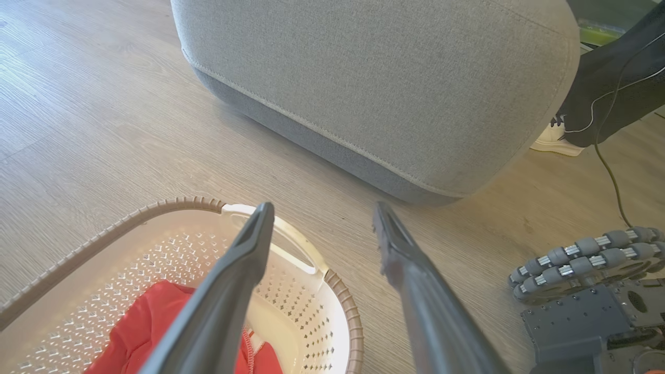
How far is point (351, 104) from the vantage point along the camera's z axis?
0.341 meters

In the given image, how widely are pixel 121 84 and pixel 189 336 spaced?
0.676 m

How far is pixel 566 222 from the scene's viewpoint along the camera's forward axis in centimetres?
58.1

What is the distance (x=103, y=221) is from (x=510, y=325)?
24.94 inches

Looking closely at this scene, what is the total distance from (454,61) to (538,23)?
83mm

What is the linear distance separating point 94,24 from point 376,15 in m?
0.826

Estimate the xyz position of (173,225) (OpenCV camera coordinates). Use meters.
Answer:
(-0.150, 0.044, 0.239)

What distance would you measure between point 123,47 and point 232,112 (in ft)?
1.200

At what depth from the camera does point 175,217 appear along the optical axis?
0.236m

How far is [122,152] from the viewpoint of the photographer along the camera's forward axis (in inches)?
16.81

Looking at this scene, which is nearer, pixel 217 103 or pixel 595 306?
pixel 595 306

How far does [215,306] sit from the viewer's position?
62 mm

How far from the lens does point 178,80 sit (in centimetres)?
58.2

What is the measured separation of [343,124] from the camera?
369mm

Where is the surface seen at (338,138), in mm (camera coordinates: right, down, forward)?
(12, -63, 391)

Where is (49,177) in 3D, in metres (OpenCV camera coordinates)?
(-0.434, -0.003, 0.370)

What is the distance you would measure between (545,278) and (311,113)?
39.2 cm

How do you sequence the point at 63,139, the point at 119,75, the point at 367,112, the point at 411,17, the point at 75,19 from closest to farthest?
1. the point at 411,17
2. the point at 367,112
3. the point at 63,139
4. the point at 119,75
5. the point at 75,19

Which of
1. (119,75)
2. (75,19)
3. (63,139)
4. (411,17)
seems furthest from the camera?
(75,19)

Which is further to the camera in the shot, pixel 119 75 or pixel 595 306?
pixel 119 75

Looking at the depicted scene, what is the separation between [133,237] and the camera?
0.716ft

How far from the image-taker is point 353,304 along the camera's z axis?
20.7cm

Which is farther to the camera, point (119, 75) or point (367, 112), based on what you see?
point (119, 75)
